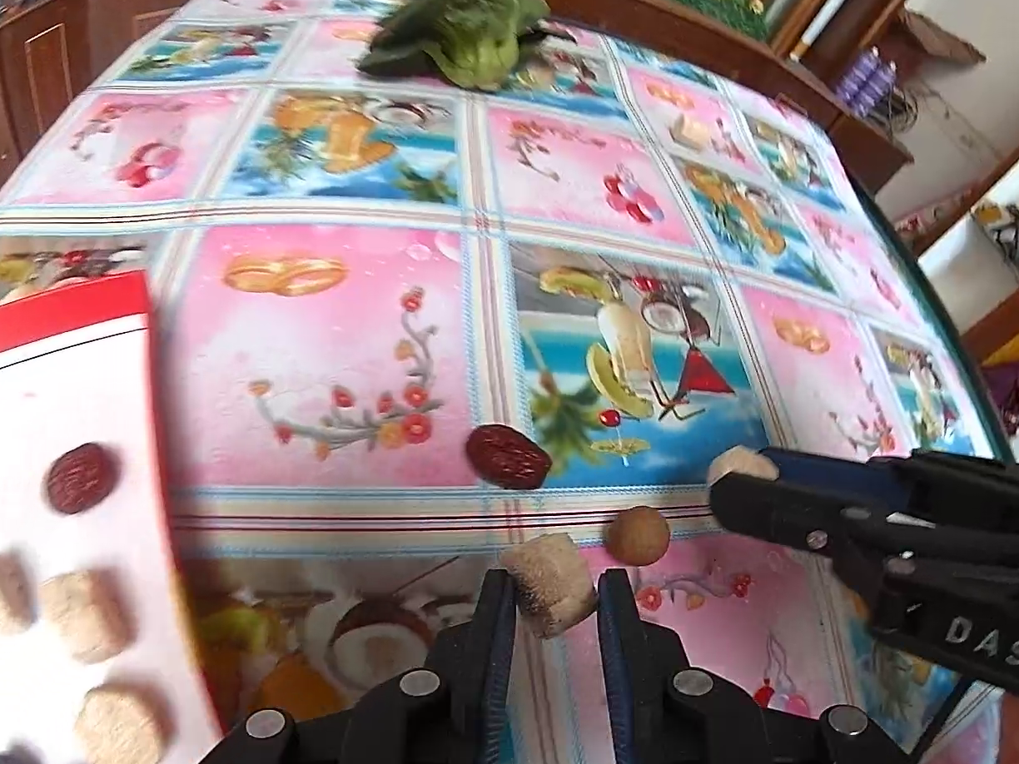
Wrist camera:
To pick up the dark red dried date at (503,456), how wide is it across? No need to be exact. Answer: 2 cm
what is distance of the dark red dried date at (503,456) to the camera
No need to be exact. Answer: 17 cm
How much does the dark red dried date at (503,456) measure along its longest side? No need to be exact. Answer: 3 cm
